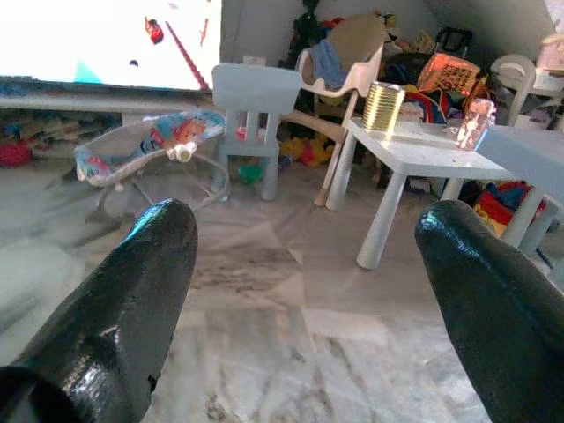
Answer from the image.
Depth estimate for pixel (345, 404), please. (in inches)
36.2 in
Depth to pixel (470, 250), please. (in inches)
3.1 in
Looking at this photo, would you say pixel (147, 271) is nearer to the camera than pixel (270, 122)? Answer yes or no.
yes
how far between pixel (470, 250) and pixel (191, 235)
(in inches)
2.8 in
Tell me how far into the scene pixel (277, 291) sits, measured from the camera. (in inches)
48.3 in
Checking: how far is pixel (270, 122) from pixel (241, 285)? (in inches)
28.1 in
